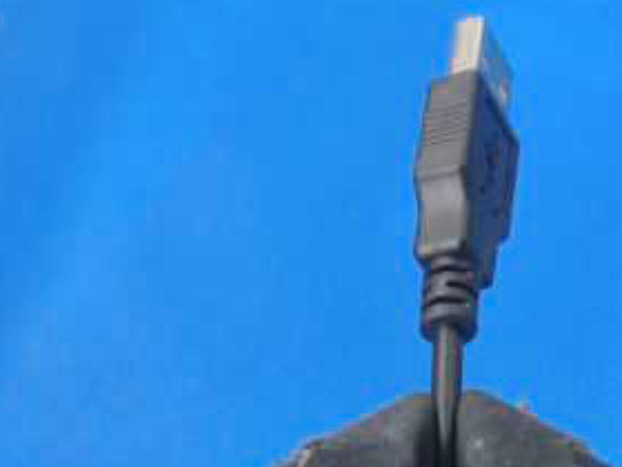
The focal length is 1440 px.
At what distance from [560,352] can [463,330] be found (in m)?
0.126

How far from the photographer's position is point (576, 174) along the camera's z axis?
1.000ft

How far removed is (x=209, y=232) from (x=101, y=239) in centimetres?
2.3

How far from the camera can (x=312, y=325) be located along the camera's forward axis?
0.954ft

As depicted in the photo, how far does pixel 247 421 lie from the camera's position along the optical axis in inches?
11.03

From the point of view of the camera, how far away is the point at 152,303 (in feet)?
0.976

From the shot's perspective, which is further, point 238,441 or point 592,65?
point 592,65

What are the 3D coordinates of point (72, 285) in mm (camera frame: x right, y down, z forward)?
(-49, 11, 302)

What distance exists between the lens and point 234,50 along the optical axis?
1.096 feet

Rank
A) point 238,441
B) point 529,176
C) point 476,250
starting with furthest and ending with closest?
point 529,176 → point 238,441 → point 476,250

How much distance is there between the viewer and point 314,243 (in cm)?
30.2

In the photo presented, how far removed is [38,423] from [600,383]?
4.31 inches

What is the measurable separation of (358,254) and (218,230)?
30 millimetres

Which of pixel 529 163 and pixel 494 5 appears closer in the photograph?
pixel 529 163

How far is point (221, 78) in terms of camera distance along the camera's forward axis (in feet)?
1.082

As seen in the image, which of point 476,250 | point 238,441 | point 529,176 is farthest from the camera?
point 529,176

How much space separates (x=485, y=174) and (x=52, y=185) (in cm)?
16.8

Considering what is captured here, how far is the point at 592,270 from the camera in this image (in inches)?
11.44

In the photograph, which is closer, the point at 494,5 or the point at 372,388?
the point at 372,388

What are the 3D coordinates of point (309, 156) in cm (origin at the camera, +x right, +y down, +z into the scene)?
(0.0, -1.6, 31.5)

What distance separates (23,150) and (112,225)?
3.0 centimetres

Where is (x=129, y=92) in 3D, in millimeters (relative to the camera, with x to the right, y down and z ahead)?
(-40, -31, 330)

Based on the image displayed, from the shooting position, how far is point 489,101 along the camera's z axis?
170 mm
